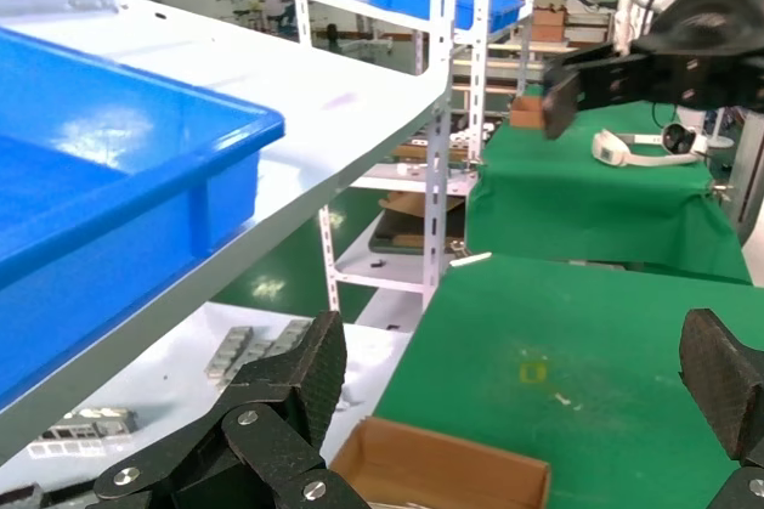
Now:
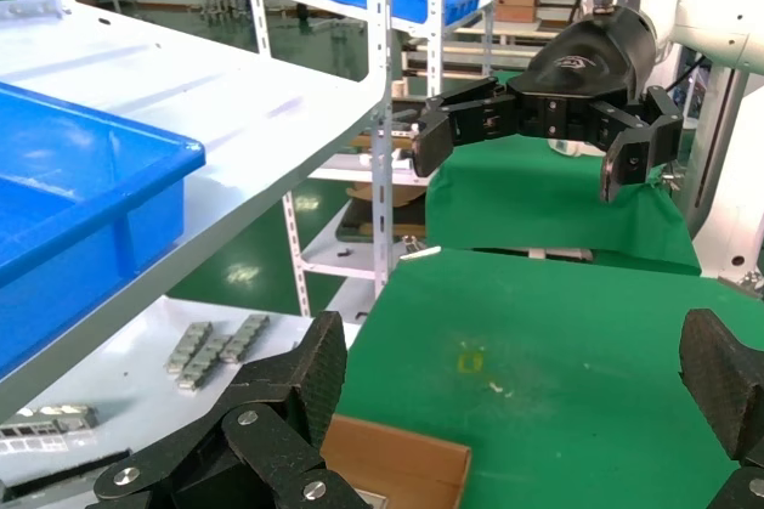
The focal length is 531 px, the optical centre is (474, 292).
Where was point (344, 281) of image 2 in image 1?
[375, 292]
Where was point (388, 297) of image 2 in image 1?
[439, 303]
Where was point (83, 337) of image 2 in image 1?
[153, 319]
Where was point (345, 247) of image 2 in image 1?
[378, 258]
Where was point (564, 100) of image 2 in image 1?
[706, 58]
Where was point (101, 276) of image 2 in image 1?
[174, 251]
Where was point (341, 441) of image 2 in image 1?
[403, 453]
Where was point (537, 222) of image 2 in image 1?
[583, 232]
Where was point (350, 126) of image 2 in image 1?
[413, 119]
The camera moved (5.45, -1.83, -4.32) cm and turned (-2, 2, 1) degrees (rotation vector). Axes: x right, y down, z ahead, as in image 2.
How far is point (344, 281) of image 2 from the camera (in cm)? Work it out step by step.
In image 1: (375, 292)
Lens distortion: small
Without the rotation = (375, 292) rotated by (2, -2, -1) degrees = (355, 275)
Disparity in x = 355 − 344 = 11 px
Pixels from centre = 355 − 474 = -119 px
Depth = (focal length × move right − pixels from centre × move ahead) ÷ disparity = (531 × 5.45 − (-119) × (-4.32)) ÷ 11 = (2893.95 − 514.08) ÷ 11 = 2379.87 ÷ 11 = 216.4 cm
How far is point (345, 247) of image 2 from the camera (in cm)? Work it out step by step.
In image 1: (378, 258)
Lens distortion: small
Without the rotation = (378, 258) rotated by (2, -2, -1) degrees = (358, 241)
Disparity in x = 358 − 345 = 13 px
Pixels from centre = 358 − 474 = -116 px
Depth = (focal length × move right − pixels from centre × move ahead) ÷ disparity = (531 × 5.45 − (-116) × (-4.32)) ÷ 13 = (2893.95 − 501.12) ÷ 13 = 2392.83 ÷ 13 = 184.1 cm
